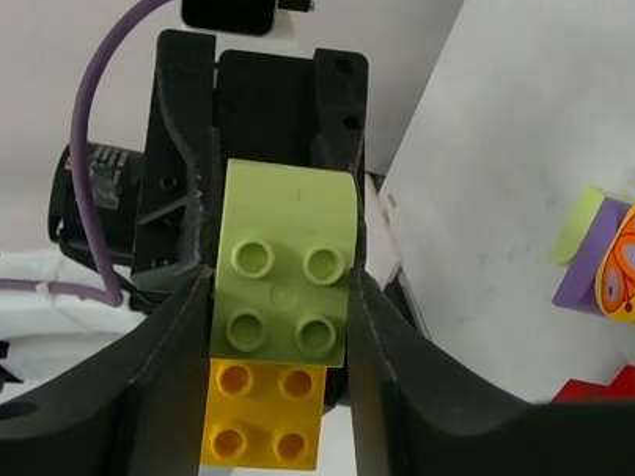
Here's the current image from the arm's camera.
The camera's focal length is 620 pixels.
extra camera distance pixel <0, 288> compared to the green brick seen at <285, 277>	27.2 cm.
